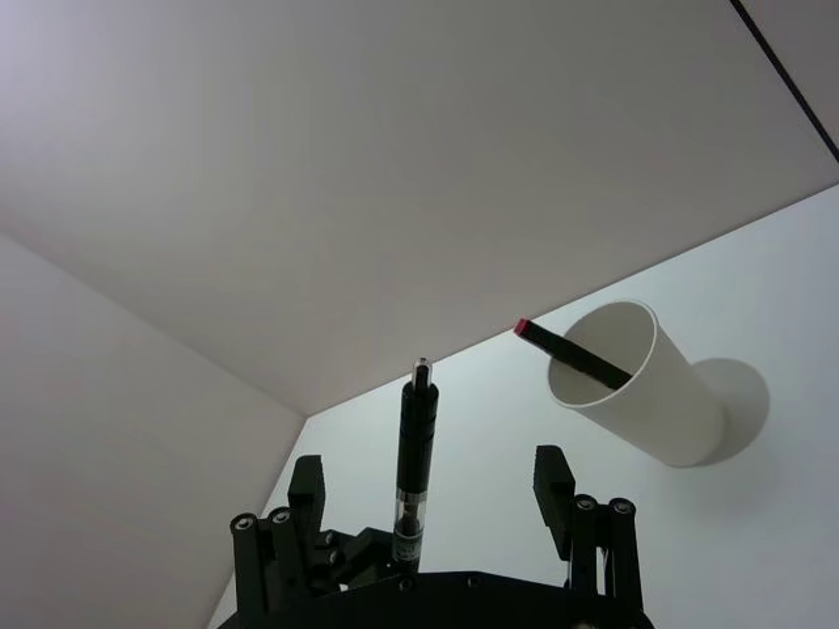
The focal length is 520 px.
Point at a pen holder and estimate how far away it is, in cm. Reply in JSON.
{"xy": [649, 395], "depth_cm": 32.1}
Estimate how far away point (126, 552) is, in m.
0.799
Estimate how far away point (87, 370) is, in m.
0.832
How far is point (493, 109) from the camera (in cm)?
45.8
